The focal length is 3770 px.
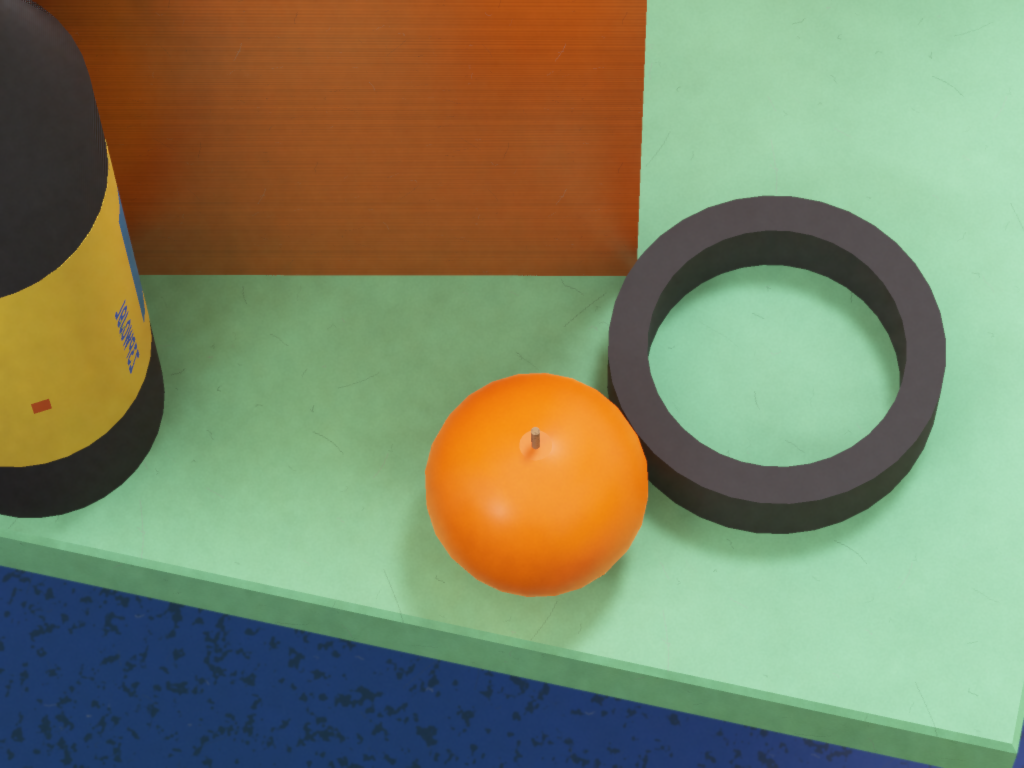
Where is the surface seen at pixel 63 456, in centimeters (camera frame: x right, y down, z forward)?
(-12.8, 2.1, 107.6)

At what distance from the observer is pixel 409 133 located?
105.7 cm

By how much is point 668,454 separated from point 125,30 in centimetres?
20.7

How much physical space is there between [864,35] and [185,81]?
0.809 feet

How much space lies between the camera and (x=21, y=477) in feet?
3.553

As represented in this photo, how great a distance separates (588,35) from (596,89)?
0.031 metres

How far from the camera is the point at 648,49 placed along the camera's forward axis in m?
1.172

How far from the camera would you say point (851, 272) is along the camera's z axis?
3.697 feet

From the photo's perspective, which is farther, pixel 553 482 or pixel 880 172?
pixel 880 172

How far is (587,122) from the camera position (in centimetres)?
105.0

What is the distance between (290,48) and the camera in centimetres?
101.2

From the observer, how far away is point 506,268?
1.137m

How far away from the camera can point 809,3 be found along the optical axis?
1.178 meters

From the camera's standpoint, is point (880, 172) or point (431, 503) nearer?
point (431, 503)

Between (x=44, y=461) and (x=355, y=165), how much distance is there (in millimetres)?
122

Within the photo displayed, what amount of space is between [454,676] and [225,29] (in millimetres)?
1075

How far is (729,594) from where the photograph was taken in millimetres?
1099

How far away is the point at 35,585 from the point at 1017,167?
1022 mm

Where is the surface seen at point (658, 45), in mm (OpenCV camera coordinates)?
(46, -105, 1173)

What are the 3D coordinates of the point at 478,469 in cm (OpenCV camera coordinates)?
(-0.9, 2.4, 105.6)
